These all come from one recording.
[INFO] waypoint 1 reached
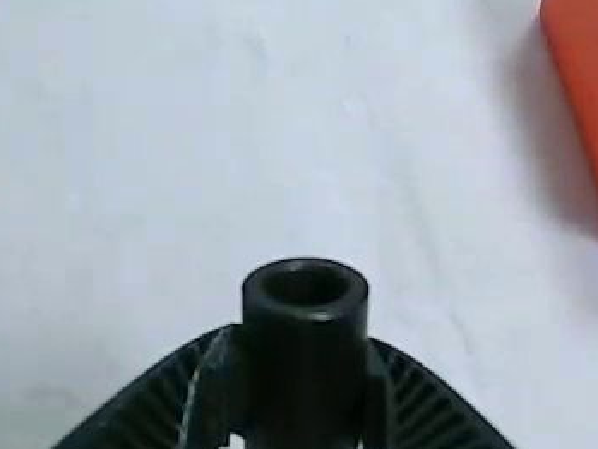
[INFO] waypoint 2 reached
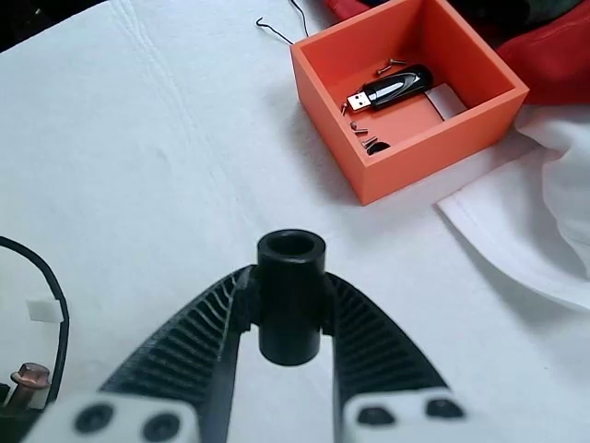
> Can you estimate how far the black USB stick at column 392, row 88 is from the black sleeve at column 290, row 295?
They're about 8.0 inches apart.
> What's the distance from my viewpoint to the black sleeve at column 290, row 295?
It's 4.9 inches away.
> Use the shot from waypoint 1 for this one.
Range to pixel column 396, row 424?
The camera is 4.4 inches from pixel column 396, row 424.
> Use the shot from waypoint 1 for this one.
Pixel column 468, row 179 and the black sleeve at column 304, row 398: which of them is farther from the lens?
Pixel column 468, row 179, I'd say.
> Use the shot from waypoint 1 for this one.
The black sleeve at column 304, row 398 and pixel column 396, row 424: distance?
About 0.8 inches apart.
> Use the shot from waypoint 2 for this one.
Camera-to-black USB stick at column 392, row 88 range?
11.1 inches or so.
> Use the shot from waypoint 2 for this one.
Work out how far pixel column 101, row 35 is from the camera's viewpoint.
14.0 inches from the camera.
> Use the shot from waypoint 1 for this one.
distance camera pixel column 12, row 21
Looks like 12.4 inches.
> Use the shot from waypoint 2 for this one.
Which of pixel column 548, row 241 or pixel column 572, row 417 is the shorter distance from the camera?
Looks like pixel column 572, row 417.
